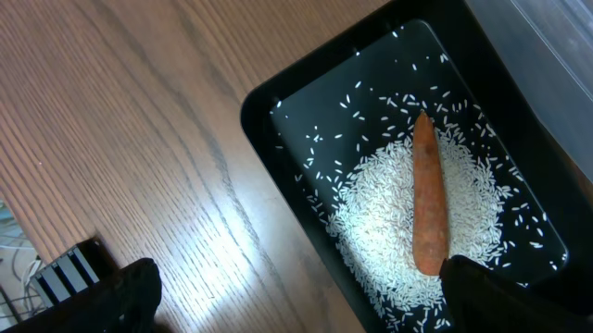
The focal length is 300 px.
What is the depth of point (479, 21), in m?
0.246
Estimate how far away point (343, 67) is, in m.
0.257
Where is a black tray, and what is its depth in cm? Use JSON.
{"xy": [485, 84], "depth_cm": 23.7}
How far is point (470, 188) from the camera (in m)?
0.252
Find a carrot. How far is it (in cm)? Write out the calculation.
Pixel: (431, 226)
Opposite edges: (430, 119), (430, 275)
Apparent size = 275 - 119 = 156 px
Real size ≈ 12.4 cm
Depth = focal length × real size / apparent size = 300 × 12.4 / 156 = 23.8 cm
